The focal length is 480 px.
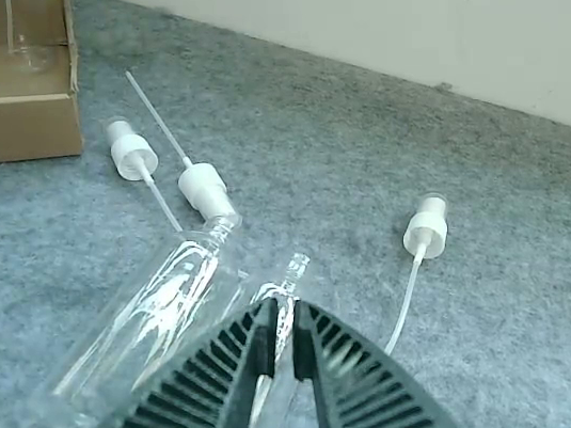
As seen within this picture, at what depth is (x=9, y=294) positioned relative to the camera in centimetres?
22.7

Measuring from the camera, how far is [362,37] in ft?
1.376

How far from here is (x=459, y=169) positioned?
33.9 centimetres

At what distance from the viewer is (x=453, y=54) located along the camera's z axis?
1.320ft

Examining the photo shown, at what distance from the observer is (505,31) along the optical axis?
0.378 metres

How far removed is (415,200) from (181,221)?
0.484ft

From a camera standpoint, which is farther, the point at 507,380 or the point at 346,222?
the point at 346,222

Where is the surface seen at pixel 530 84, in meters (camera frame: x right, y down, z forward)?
(0.208, -0.109, 0.398)

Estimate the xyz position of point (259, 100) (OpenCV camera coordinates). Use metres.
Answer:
(-0.019, -0.087, 0.372)

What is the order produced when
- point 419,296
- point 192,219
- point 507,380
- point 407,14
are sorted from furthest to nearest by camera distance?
point 407,14
point 192,219
point 419,296
point 507,380

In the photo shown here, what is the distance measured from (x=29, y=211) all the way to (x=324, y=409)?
0.750ft

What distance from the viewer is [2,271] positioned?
0.235 m

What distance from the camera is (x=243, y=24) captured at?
44.7cm

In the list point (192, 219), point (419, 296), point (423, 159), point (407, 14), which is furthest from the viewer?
point (407, 14)

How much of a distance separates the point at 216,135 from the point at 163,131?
0.112ft

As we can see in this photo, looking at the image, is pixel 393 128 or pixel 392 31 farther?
pixel 392 31

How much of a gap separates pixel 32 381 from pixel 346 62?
351 mm

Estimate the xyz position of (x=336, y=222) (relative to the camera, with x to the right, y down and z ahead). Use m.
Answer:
(0.031, 0.005, 0.285)

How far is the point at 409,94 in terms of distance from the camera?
40.5cm

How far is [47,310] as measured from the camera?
0.224 meters

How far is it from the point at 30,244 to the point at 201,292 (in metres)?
0.102

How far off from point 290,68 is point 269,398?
294 mm

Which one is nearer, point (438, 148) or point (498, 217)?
point (498, 217)
